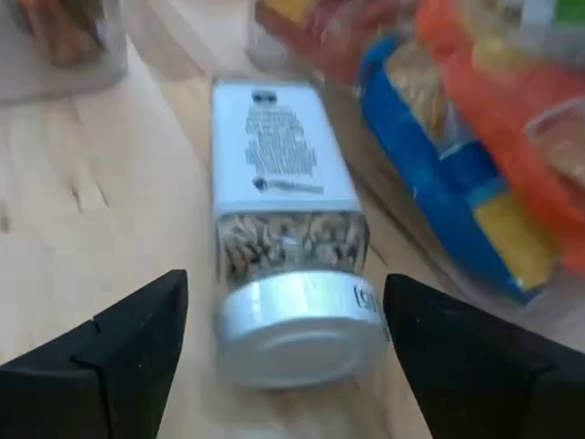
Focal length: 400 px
From the end effector fingertips to the silver lid seen at (296, 323) it is two centimetres.
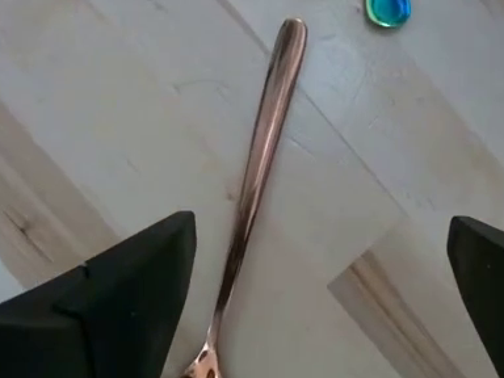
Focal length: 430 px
From the end effector fingertips to the copper utensil handle seen at (260, 158) it is seven centimetres.
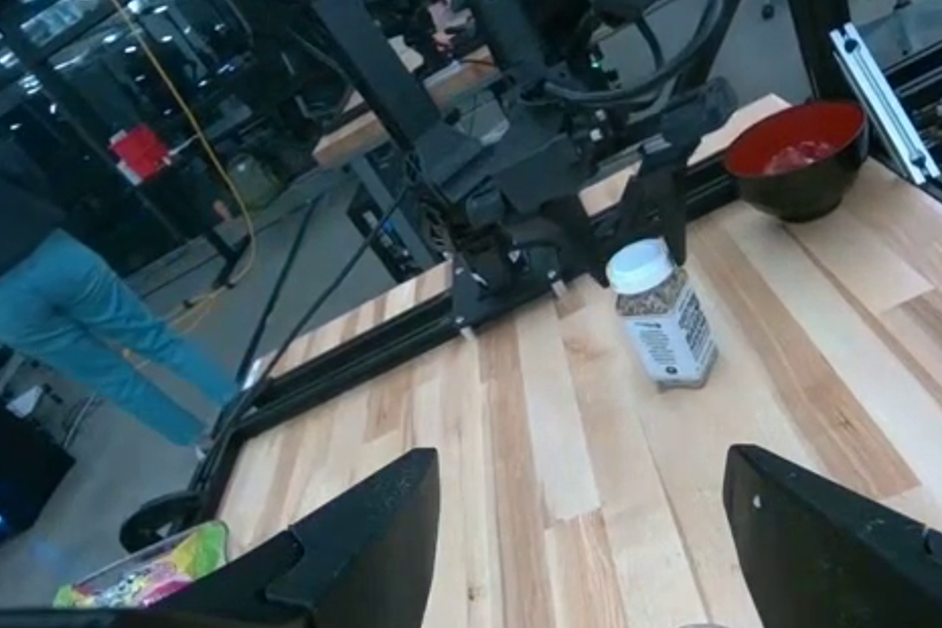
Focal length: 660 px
From the end effector fingertips to the jar seen at (661, 315) it is thirty-five centimetres.
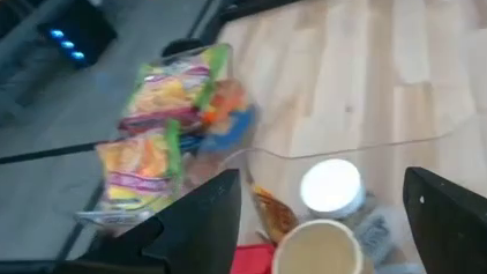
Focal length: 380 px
From the end effector fingertips to the white-lidded jar seen at (331, 187) it is seventeen centimetres.
